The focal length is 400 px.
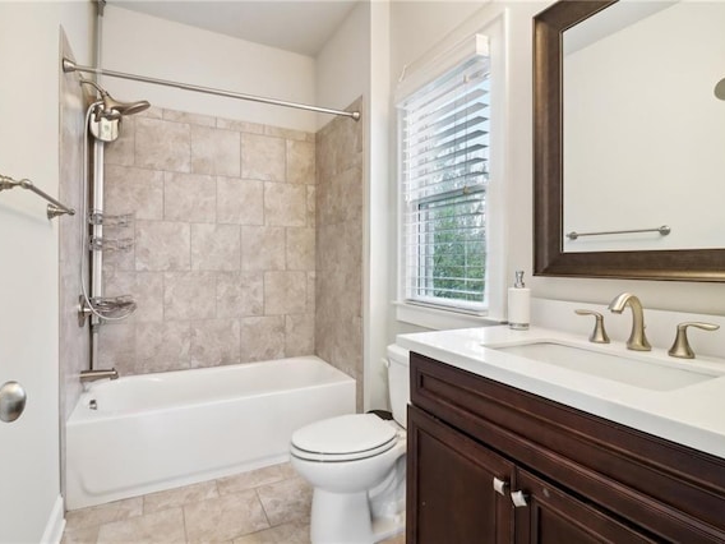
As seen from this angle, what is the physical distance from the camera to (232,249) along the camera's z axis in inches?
110

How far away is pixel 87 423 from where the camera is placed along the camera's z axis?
5.93ft

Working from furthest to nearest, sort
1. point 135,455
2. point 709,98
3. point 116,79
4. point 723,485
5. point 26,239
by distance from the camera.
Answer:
point 116,79 → point 135,455 → point 26,239 → point 709,98 → point 723,485

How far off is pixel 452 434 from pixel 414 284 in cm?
113

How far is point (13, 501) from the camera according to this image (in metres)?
1.12

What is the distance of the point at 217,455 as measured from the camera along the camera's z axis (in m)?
2.07

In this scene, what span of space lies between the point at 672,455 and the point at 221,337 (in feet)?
8.50

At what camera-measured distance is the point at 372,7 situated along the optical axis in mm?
2227

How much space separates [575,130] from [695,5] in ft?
1.29

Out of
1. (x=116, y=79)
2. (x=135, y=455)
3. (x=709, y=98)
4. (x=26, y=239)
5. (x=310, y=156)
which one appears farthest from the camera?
(x=310, y=156)

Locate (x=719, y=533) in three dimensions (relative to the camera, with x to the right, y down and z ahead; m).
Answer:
(0.50, 0.36, 0.57)

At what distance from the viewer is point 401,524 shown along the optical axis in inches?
66.9

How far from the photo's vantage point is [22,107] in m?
1.18

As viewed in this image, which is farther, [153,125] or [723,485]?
[153,125]

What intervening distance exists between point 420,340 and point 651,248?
0.70m

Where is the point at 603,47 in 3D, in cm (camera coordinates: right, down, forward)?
(75, -70, 126)

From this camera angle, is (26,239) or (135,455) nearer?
(26,239)

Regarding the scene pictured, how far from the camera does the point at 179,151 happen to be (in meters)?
2.60

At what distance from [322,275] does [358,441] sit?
1.55 m

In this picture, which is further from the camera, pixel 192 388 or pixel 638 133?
pixel 192 388

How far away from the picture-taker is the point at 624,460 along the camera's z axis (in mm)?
670

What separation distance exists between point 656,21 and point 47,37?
202cm

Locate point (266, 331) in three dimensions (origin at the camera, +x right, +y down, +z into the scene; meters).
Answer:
(-0.71, 0.44, 2.89)
